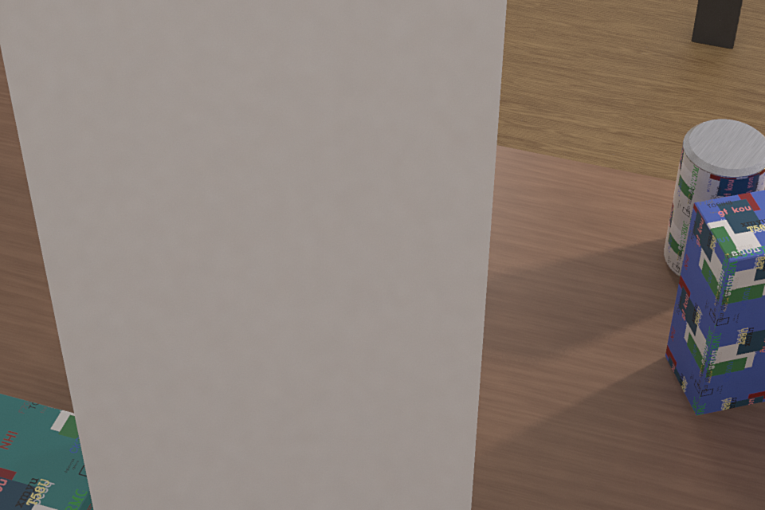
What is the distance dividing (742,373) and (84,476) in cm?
46.6

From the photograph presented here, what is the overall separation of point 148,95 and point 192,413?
0.646 feet

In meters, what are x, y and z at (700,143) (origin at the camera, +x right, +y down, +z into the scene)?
(0.238, -0.084, 1.195)

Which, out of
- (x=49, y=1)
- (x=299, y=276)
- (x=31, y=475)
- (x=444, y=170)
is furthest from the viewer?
(x=31, y=475)

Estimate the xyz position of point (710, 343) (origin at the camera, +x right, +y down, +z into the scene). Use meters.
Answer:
(0.228, 0.062, 1.112)

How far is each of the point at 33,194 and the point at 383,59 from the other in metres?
0.166

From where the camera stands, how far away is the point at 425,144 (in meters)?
0.658

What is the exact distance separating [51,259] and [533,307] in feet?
1.963

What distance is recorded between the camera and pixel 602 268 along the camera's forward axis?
4.174 ft

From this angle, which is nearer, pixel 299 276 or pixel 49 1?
pixel 49 1

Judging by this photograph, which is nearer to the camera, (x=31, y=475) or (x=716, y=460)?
(x=31, y=475)

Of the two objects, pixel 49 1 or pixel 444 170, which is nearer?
pixel 49 1

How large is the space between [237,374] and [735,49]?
7.876 feet

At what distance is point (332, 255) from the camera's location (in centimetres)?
70.3

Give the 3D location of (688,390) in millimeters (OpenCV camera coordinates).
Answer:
(224, 99, 1170)

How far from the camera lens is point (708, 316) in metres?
1.106

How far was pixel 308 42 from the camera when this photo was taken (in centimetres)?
62.2

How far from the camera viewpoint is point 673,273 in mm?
1269

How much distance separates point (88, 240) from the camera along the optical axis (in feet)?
2.289

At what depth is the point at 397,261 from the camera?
70.5 cm

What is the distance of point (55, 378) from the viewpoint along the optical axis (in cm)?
118.7

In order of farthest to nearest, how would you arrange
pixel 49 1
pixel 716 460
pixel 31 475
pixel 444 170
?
pixel 716 460
pixel 31 475
pixel 444 170
pixel 49 1

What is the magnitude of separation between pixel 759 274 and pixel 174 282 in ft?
1.627
